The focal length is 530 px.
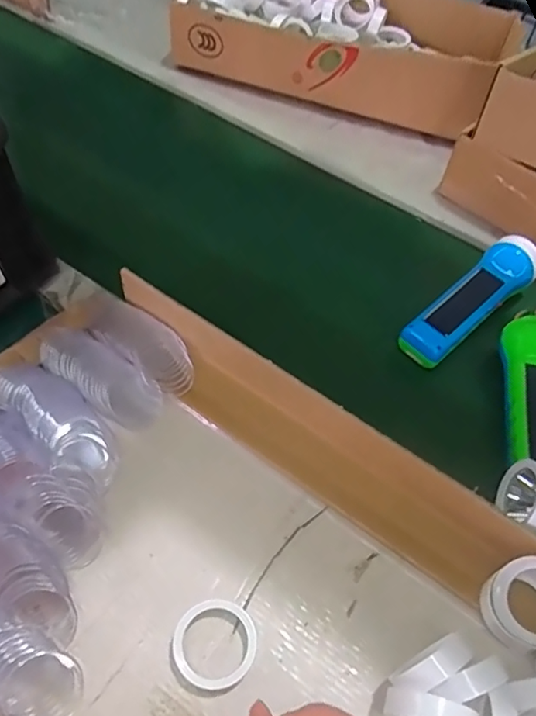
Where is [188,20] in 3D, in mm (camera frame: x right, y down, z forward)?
(-97, -409, 706)

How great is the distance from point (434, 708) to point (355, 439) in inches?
7.03

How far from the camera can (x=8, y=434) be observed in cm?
39.0

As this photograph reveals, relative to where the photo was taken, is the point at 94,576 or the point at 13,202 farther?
the point at 13,202

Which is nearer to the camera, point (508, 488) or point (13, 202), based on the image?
point (508, 488)

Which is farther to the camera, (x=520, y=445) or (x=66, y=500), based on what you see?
(x=520, y=445)

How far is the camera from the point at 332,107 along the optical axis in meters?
0.712

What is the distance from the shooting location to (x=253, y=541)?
37.9 cm

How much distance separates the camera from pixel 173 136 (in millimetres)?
720

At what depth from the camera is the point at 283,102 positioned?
71.2cm

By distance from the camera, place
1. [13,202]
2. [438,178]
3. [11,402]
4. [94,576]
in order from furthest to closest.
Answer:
[438,178]
[13,202]
[11,402]
[94,576]

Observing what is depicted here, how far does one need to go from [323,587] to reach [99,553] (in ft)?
0.525

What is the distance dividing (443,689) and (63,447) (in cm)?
29.4

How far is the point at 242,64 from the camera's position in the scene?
71.6 centimetres

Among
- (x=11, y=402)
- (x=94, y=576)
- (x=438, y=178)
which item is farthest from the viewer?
(x=438, y=178)

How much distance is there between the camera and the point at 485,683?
11.10 inches

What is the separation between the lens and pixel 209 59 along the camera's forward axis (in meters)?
0.722

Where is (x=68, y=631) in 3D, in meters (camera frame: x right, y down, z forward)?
(-0.131, 0.180, 0.335)

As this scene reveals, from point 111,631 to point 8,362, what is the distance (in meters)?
0.223

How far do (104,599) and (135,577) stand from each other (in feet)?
0.078

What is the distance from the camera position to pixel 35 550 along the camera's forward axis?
34.6cm

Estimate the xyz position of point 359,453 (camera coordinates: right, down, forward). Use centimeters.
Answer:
(6.9, 7.2, 39.5)

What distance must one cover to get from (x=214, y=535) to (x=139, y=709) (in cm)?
11.9
